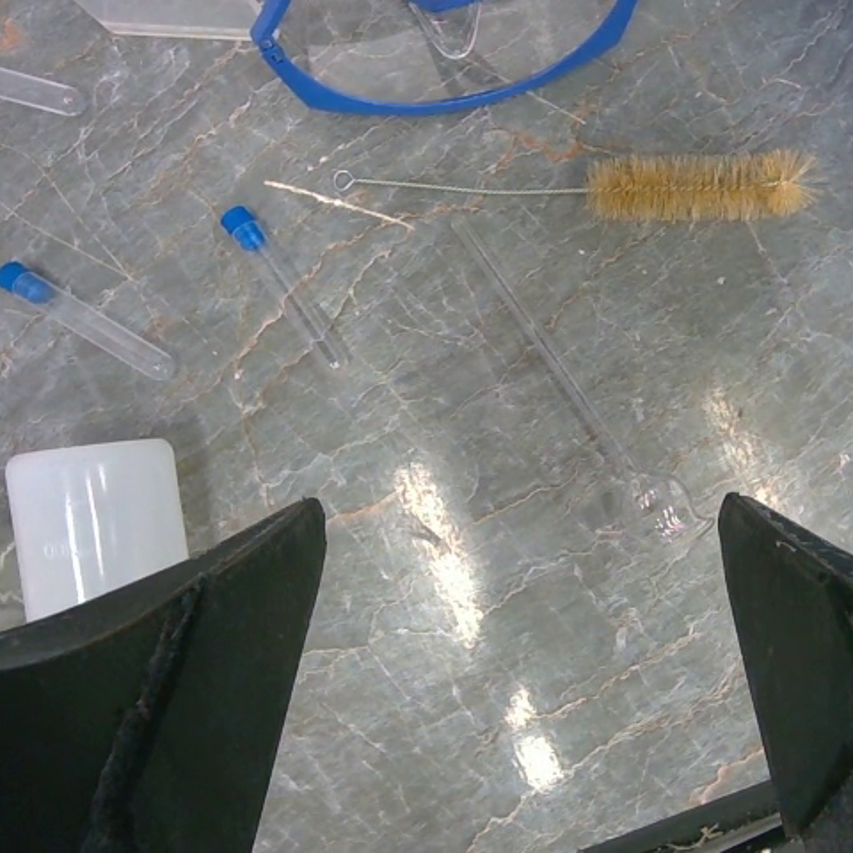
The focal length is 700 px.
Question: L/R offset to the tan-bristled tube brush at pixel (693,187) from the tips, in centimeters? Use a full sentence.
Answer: The side-to-side move that centers the gripper on the tan-bristled tube brush at pixel (693,187) is 7.1 centimeters to the right.

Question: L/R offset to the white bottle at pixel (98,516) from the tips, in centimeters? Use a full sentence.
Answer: The side-to-side move that centers the gripper on the white bottle at pixel (98,516) is 16.6 centimeters to the left.

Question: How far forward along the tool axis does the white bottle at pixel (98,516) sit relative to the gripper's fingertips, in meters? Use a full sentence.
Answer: The remaining forward travel before the fingers are even with the white bottle at pixel (98,516) is 0.065 meters.

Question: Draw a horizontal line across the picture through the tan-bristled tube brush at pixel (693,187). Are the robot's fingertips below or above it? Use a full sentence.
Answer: The robot's fingertips appear below the tan-bristled tube brush at pixel (693,187) in the picture.

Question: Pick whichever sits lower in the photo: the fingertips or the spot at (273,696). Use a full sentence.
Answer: In the photo, the spot at (273,696) appears lower than the fingertips.

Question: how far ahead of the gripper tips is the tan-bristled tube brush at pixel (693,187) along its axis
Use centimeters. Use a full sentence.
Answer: Counting only the direction the gripper points, the tan-bristled tube brush at pixel (693,187) is ahead of the jaw tips by 18.1 centimeters.

